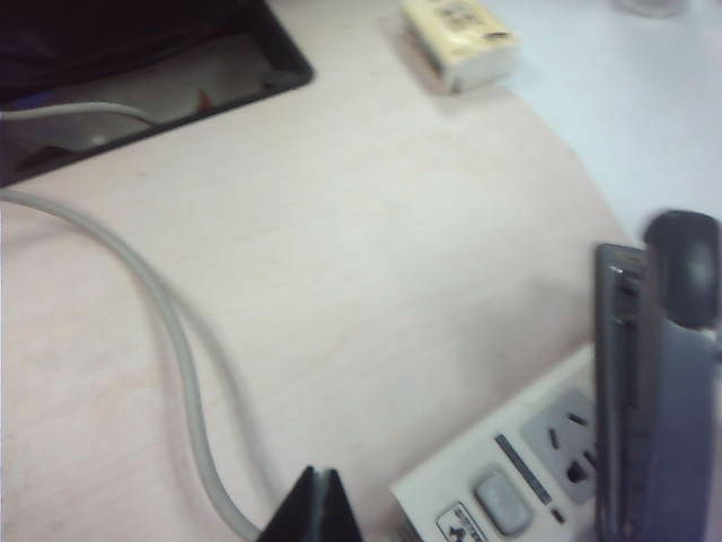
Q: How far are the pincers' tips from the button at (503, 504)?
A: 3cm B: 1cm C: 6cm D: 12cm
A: D
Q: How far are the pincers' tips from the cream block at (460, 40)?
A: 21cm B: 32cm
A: B
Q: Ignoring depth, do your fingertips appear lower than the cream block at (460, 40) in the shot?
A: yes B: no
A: A
